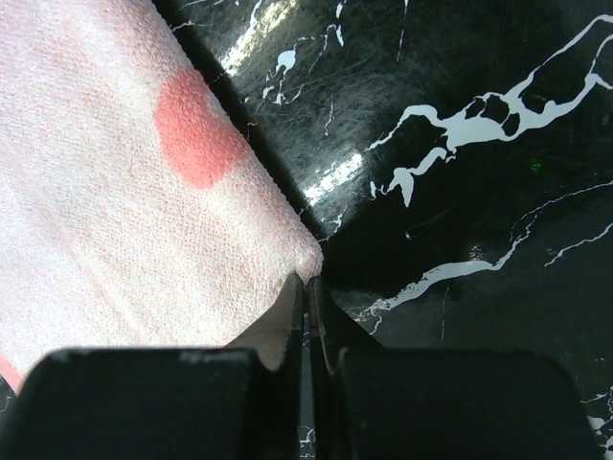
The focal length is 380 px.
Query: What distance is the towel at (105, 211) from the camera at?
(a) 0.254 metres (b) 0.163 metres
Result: b
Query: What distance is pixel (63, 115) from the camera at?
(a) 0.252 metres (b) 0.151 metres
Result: b
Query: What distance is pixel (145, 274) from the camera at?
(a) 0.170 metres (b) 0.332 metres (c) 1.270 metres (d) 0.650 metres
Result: a
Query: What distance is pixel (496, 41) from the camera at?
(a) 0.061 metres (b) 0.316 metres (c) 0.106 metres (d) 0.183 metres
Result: c
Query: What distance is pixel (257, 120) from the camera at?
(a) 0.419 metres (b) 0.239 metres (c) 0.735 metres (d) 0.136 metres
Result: d
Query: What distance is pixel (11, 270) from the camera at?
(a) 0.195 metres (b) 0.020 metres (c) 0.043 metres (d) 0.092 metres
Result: a
